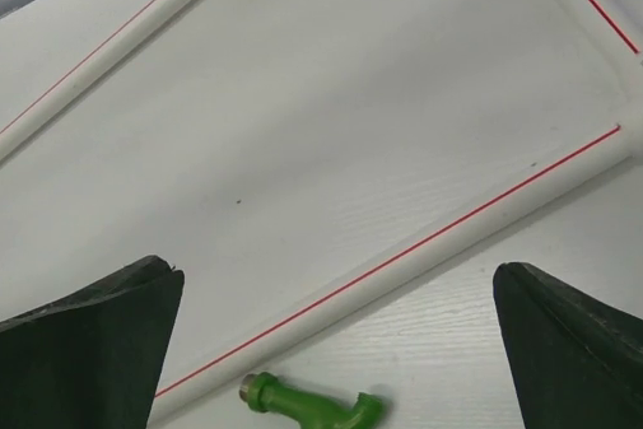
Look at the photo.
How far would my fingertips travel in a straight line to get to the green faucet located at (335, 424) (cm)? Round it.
24 cm
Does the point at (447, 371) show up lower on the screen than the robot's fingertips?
yes
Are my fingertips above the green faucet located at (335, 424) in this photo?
yes
